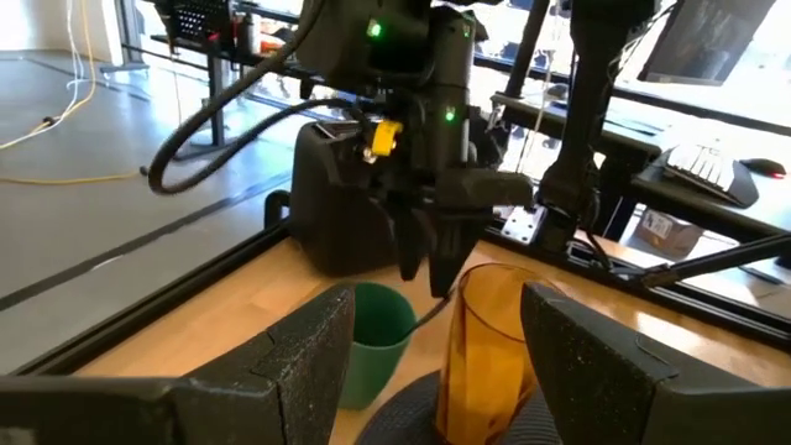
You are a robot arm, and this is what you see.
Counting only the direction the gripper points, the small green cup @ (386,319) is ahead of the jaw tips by 22.8 cm.
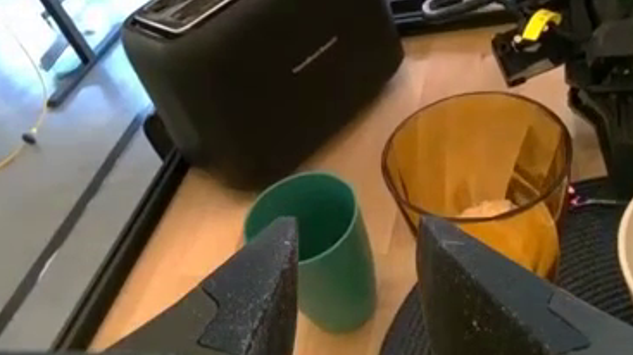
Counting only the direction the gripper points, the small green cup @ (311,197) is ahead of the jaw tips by 25.2 cm.
